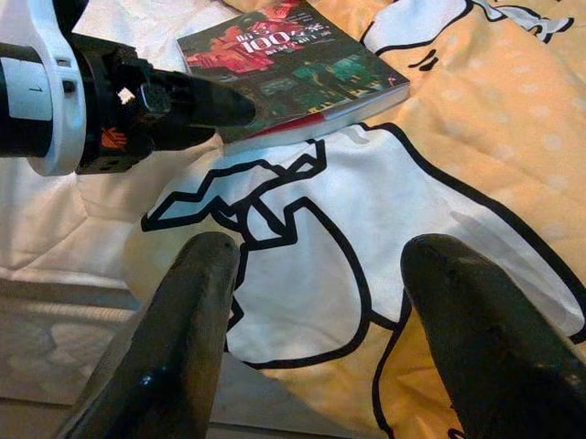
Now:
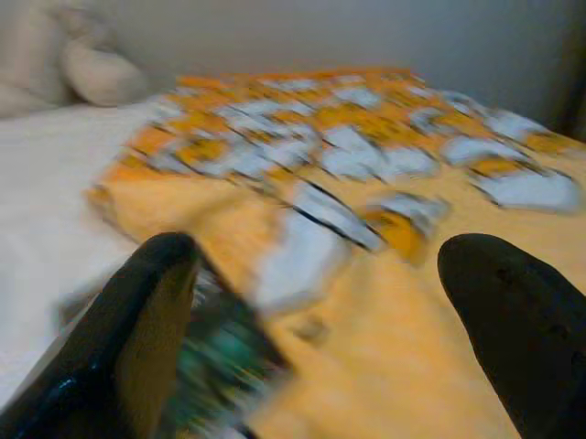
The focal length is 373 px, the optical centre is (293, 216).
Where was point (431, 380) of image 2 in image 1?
[541, 91]
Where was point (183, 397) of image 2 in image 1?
[306, 91]
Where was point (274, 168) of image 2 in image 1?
out of view
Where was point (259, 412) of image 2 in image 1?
[376, 103]
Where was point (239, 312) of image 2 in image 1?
[354, 46]
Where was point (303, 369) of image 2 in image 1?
[418, 80]
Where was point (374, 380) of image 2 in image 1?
[485, 87]
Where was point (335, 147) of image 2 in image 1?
out of view
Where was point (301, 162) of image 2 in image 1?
out of view
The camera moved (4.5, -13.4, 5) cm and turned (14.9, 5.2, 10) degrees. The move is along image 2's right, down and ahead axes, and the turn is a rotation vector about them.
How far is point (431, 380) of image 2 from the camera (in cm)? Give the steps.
Match in image 1: (541, 91)
Lens distortion: small
Corrected for the turn = (541, 91) rotated by (-14.9, -5.2, -10) degrees = (468, 162)
Disparity in y = 162 - 380 = -218 px
Pixels from centre = 162 - 216 = -54 px
Depth = (focal length * move down - pixels from centre * move ahead) / disparity = (373 * (-13.4) - (-54) * 5) / (-218) = (-4998.2 - (-270)) / (-218) = -4728.2 / (-218) = 21.7 cm
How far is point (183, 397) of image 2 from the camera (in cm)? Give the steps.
Match in image 1: (306, 91)
Lens distortion: small
Corrected for the turn = (306, 91) rotated by (-14.9, -5.2, -10) degrees = (260, 194)
Disparity in y = 194 - 397 = -203 px
Pixels from centre = 194 - 216 = -22 px
Depth = (focal length * move down - pixels from centre * move ahead) / disparity = (373 * (-13.4) - (-22) * 5) / (-203) = (-4998.2 - (-110)) / (-203) = -4888.2 / (-203) = 24.1 cm
